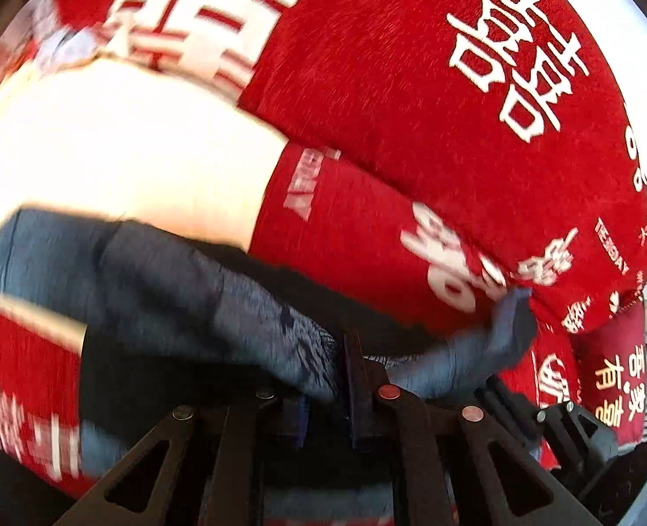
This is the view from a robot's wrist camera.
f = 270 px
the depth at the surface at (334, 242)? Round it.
31cm.
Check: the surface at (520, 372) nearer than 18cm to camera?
No.
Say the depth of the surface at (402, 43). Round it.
26cm.
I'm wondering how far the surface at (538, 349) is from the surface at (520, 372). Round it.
24cm.
